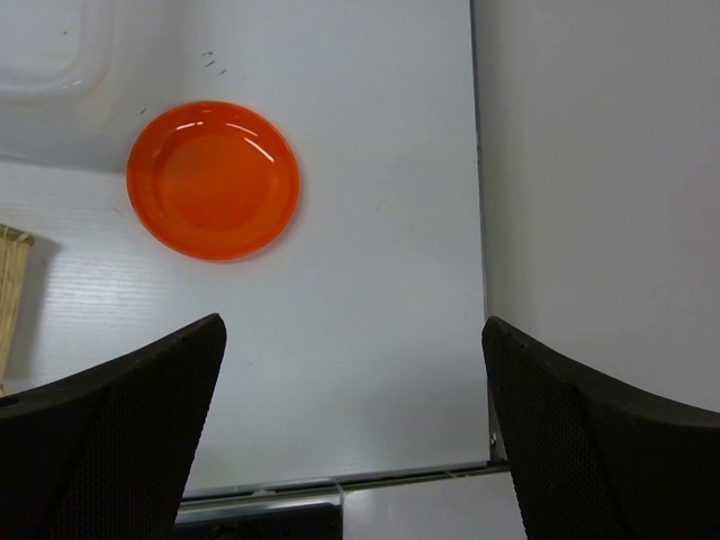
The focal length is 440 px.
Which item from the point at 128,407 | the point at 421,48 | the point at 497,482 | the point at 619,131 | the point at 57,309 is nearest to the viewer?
the point at 128,407

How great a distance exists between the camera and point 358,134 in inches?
18.11

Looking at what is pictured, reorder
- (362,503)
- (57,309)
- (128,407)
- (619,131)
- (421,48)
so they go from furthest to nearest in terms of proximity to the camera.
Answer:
1. (421,48)
2. (362,503)
3. (57,309)
4. (619,131)
5. (128,407)

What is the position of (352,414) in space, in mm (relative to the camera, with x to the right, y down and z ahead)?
(-17, 143, 426)

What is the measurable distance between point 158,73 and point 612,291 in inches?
17.51

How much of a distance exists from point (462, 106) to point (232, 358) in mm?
364

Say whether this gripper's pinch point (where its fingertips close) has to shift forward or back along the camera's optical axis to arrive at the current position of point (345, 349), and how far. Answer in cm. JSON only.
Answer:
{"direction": "forward", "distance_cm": 28.2}

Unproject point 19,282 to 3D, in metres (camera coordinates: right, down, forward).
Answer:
(-0.277, 0.013, 0.345)

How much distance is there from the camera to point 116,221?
387mm

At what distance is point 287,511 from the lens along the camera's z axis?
39.4cm

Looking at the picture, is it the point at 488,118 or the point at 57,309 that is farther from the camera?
the point at 488,118

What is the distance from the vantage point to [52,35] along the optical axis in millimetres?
388

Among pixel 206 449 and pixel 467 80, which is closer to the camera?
pixel 206 449

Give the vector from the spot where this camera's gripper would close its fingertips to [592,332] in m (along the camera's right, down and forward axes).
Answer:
(0.191, 0.036, 0.216)

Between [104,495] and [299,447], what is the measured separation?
0.351 metres

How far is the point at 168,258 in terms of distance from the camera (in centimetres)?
39.6

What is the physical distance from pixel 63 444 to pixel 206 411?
63mm

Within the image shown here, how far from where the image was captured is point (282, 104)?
44.1cm

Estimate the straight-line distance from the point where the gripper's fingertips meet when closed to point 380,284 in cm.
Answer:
29.9

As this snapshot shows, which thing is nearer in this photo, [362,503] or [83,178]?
[83,178]

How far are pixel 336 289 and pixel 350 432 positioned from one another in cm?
13.8

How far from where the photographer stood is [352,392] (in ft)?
1.404

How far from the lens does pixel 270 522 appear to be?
0.387m

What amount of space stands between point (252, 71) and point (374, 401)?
348mm

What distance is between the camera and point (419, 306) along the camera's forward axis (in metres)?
0.456

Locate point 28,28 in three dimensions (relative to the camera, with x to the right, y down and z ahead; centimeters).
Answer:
(-29.9, -20.8, 38.3)

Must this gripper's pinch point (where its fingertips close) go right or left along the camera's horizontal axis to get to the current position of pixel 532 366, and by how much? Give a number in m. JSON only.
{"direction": "right", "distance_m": 0.043}
